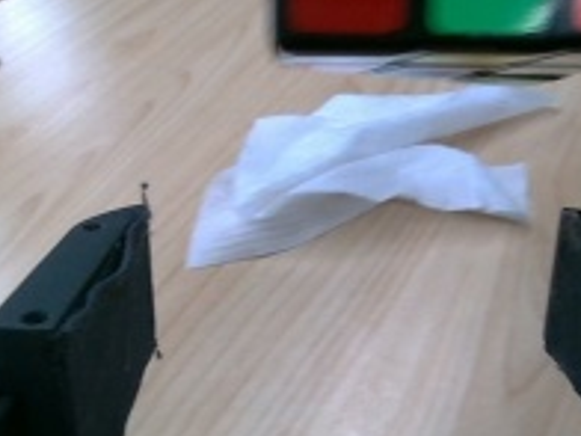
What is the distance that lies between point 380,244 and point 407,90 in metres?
0.111

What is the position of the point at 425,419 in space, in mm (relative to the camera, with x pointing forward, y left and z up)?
(180, -38, -57)

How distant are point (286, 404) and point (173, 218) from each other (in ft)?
0.355

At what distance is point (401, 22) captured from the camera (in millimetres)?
100

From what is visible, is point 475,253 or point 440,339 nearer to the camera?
point 440,339

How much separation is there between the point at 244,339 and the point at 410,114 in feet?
0.421

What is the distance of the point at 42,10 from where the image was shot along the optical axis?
49.1 cm

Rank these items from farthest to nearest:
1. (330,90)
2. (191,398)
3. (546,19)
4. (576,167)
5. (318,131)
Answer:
1. (330,90)
2. (318,131)
3. (576,167)
4. (191,398)
5. (546,19)

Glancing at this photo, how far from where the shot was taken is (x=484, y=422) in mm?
177

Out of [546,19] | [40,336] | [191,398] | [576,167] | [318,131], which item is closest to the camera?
[40,336]

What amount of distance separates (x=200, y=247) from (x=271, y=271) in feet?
0.109

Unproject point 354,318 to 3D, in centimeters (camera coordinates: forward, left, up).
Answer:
(21.3, -2.1, -3.4)

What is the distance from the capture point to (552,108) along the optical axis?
11.33 inches

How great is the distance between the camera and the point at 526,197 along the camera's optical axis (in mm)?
246

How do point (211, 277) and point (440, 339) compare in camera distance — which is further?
point (211, 277)

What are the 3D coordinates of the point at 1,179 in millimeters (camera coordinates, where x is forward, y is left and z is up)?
(316, 142, 19)

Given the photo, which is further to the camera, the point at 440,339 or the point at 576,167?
the point at 576,167

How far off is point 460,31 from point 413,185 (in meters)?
0.162

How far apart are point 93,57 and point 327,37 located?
34.4 centimetres

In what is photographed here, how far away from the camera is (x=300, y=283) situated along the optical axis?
23.0 cm

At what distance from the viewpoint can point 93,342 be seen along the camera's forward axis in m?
0.076

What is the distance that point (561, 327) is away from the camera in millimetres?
98

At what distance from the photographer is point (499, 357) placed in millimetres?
193
